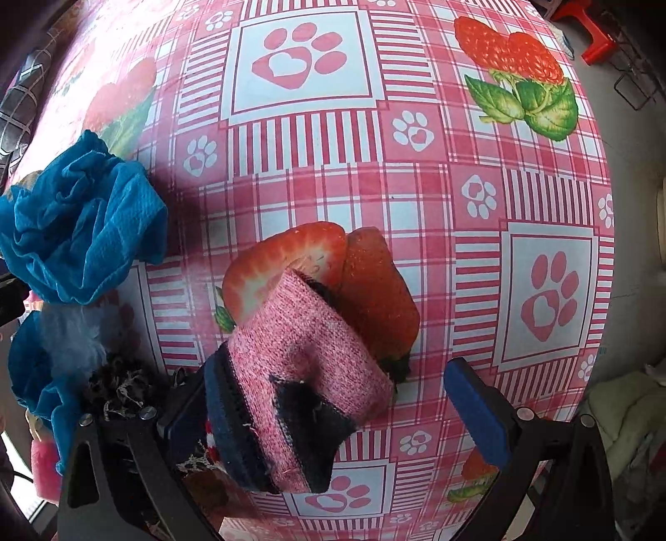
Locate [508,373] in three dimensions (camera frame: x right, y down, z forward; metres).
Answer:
(0.104, 0.054, 0.122)

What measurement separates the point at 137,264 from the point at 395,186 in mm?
137

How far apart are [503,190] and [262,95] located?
12.3cm

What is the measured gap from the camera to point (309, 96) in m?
0.09

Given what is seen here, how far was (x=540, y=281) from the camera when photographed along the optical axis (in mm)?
108

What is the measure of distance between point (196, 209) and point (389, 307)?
101 millimetres

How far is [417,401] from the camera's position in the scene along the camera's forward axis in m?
0.13

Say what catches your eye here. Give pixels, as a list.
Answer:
- pink-and-navy sock [299,375]

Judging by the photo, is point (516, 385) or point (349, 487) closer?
point (516, 385)

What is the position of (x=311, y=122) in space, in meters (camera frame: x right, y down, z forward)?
(-0.010, -0.071, 0.096)

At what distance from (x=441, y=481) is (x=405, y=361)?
0.432 feet

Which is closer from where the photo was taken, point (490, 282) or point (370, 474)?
point (490, 282)

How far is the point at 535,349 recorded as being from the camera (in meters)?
0.12

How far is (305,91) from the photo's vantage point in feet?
0.30

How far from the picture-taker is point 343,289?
11.2 cm

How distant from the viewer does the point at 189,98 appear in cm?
9.2

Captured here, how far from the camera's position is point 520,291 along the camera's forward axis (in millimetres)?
110

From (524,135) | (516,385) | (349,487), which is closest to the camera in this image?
(524,135)
